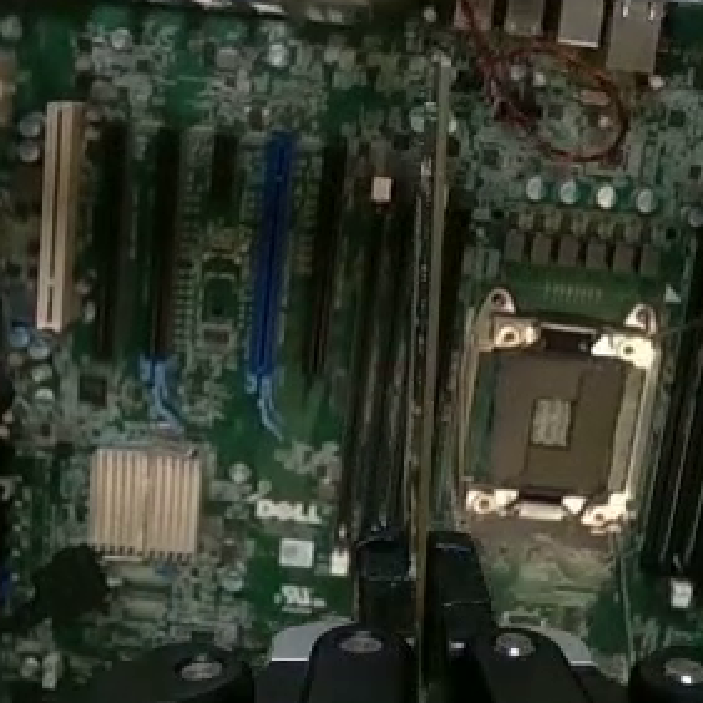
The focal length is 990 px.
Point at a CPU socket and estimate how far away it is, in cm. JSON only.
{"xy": [557, 387], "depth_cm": 38.2}
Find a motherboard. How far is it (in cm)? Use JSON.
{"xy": [584, 325], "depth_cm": 37.2}
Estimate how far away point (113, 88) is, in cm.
36.7
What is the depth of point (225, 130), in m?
0.368
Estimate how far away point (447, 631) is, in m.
0.120
